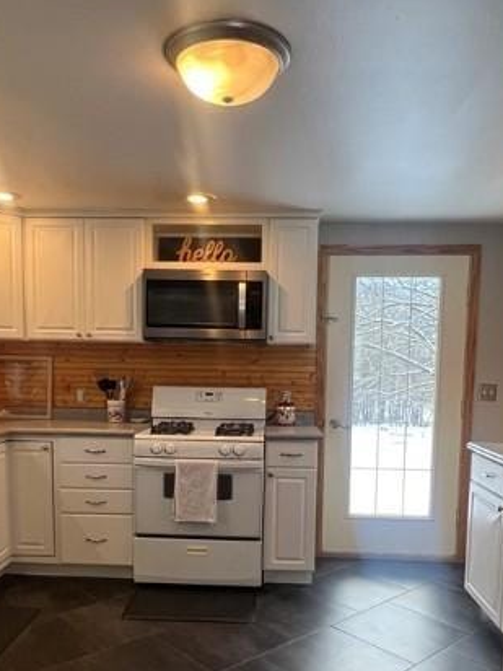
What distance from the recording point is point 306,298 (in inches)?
137

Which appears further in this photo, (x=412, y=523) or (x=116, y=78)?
(x=412, y=523)

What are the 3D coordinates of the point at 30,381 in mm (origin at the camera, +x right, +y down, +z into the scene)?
(-1548, 346, 3776)

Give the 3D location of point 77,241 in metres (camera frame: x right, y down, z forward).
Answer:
(-1.10, -0.56, 3.57)

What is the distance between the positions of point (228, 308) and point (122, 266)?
29.8 inches

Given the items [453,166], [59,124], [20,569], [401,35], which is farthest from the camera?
[20,569]

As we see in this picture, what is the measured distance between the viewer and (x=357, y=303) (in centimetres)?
370

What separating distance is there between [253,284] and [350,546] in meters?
1.87

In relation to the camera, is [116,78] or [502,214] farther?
[502,214]

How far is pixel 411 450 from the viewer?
11.8 feet

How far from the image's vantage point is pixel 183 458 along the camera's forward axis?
3.03m

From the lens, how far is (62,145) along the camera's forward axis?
252 centimetres

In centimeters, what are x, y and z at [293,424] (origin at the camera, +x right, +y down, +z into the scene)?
(27, 60, 353)

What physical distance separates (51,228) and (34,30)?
204cm

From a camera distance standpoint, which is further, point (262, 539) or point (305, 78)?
point (262, 539)

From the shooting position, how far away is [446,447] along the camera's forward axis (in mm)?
3585

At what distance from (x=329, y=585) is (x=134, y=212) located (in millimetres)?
2585

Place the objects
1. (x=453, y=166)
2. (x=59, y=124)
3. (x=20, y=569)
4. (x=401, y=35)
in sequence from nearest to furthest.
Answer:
(x=401, y=35) < (x=59, y=124) < (x=453, y=166) < (x=20, y=569)

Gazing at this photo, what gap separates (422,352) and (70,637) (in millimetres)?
2685

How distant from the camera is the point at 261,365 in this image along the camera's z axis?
3718mm

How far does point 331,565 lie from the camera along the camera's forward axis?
3.42m

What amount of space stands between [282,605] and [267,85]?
96.3 inches

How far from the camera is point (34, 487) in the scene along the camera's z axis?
10.3 ft
